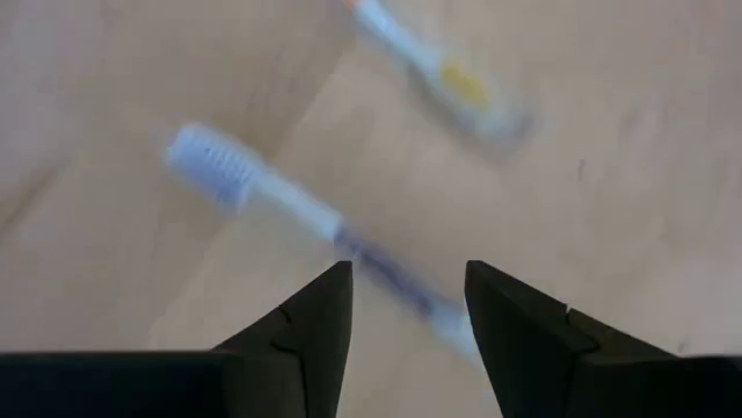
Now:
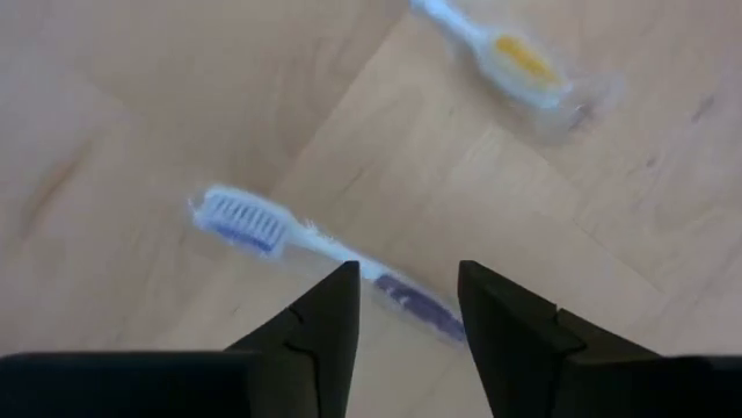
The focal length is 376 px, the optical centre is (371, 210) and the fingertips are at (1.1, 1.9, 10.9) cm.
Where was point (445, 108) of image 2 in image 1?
[399, 121]
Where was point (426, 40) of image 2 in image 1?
[378, 59]
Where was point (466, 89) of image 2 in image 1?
[418, 105]
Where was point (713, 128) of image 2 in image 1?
[635, 140]
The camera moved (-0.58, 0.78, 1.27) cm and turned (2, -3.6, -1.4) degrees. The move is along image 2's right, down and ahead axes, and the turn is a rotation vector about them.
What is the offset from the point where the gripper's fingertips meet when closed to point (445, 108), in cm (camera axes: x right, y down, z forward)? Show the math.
Same point in image 1: (399, 121)
Lens distortion: small
Without the rotation = (399, 121) rotated by (-2, 3.6, 1.4) degrees = (425, 135)
Parallax in y = 135 − 108 = 27 px
Pixels from centre = 135 − 210 = -75 px
Depth = (focal length × move down − pixels from centre × move ahead) ÷ parallax = (376 × 0.78 − (-75) × 1.27) ÷ 27 = (293.28 − (-95.25)) ÷ 27 = 388.53 ÷ 27 = 14.4 cm
Right of the camera = (x − centre x) × depth ÷ focal length = (445 − 371) × 14.4 ÷ 376 = 2.8 cm
Down from the camera = (y − centre y) × depth ÷ focal length = (108 − 210) × 14.4 ÷ 376 = -3.9 cm
From the fingertips = (right, down, depth) − fingertips = (2.8, -3.9, 14.4) − (1.1, 1.9, 10.9) = (1.7, -5.8, 3.5) cm
Between the fingers? no
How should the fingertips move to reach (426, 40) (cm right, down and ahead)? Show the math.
Same point in image 1: (378, 59)
Lens distortion: small
Without the rotation = (378, 59) rotated by (-2, 3.6, 1.4) degrees = (405, 74)
Parallax in y = 74 − 40 = 34 px
Pixels from centre = 74 − 210 = -136 px
Depth = (focal length × move down − pixels from centre × move ahead) ÷ parallax = (376 × 0.78 − (-136) × 1.27) ÷ 34 = (293.28 − (-172.72)) ÷ 34 = 466 ÷ 34 = 13.7 cm
Right of the camera = (x − centre x) × depth ÷ focal length = (426 − 371) × 13.7 ÷ 376 = 2.0 cm
Down from the camera = (y − centre y) × depth ÷ focal length = (40 − 210) × 13.7 ÷ 376 = -6.2 cm
From the fingertips = (right, down, depth) − fingertips = (2.0, -6.2, 13.7) − (1.1, 1.9, 10.9) = (0.9, -8.1, 2.8) cm
Between the fingers? no
